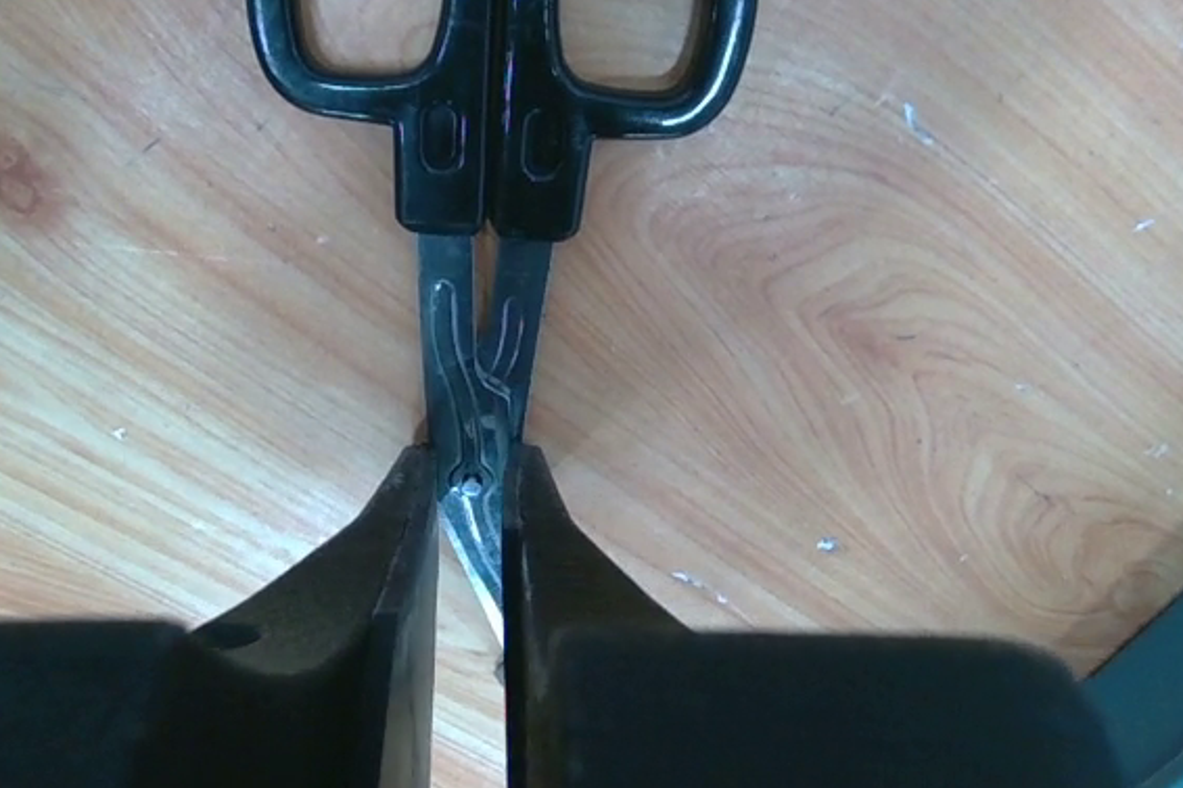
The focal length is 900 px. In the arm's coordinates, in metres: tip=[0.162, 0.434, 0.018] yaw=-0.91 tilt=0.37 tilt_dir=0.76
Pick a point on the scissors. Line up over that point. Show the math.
Scissors: pixel (492, 111)
Spot straight below the gripper: (477, 459)
Offset right in the picture ≈ 0.003 m
Offset up in the picture ≈ 0.060 m
Picture right, in the arm's axes = (cos(yaw), sin(yaw)) = (cos(-0.91), sin(-0.91)) = (0.614, -0.790)
Picture up, in the arm's axes = (-sin(yaw), cos(yaw)) = (0.790, 0.614)
Move = offset right × picture right + offset up × picture up = 0.003 × (0.614, -0.790) + 0.060 × (0.790, 0.614) = (0.049, 0.034) m
New position = tip + move = (0.162, 0.434) + (0.049, 0.034) = (0.211, 0.468) m
Distance to move = √(0.049² + 0.034²) = 0.060 m
Already lined up (within 0.02 m)? 0.060 ≥ 0.02, so no
